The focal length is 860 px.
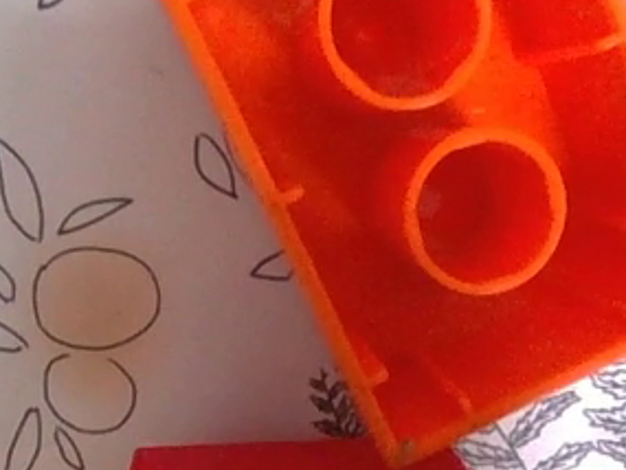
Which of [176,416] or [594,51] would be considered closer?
[594,51]

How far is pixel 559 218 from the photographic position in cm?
6.9

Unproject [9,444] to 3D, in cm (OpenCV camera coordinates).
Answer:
(-3.2, 2.2, 8.7)

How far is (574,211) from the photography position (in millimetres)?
83

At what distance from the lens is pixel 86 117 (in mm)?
85

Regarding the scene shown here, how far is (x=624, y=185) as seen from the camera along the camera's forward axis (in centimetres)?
7.6

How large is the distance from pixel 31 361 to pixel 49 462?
11mm

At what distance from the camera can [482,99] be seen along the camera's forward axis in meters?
0.084

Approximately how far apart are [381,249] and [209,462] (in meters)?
0.027

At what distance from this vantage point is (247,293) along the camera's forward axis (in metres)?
0.089

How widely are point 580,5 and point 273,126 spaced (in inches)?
1.15

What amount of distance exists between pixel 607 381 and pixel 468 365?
2.9 centimetres

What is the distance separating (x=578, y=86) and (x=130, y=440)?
0.056m

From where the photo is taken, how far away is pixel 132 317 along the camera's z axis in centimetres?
8.8

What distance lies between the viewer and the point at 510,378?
0.070m

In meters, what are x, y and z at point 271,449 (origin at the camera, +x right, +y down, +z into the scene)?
(-0.004, 0.022, 0.086)

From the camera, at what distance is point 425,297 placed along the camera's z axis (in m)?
0.085

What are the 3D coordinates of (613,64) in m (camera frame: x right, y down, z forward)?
(0.023, -0.013, 0.070)
